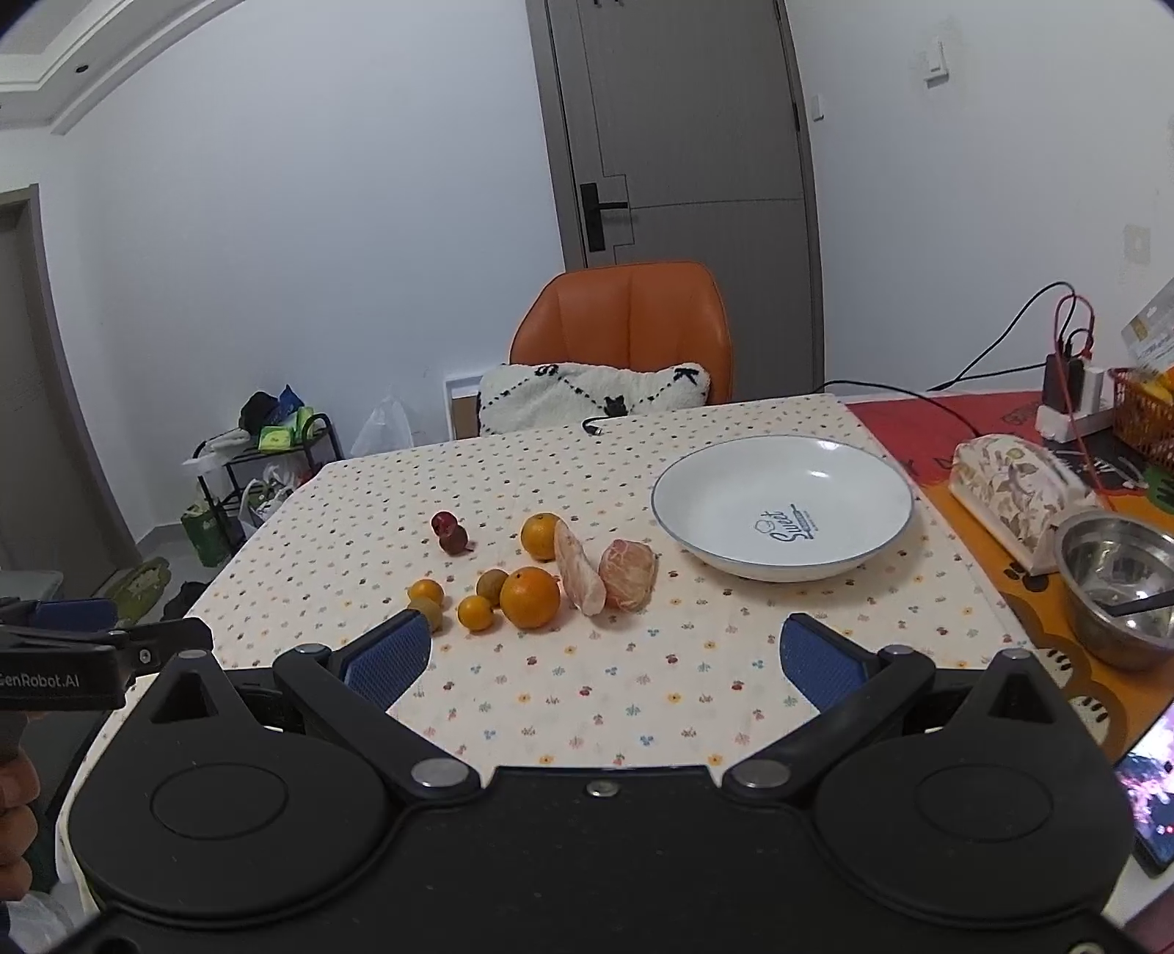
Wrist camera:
With the gripper opened to 6 cm, will the big orange near (532,597) fit between the fingers? yes
Say which is nearer to the lens: the white plate or the big orange near (532,597). The big orange, I think.
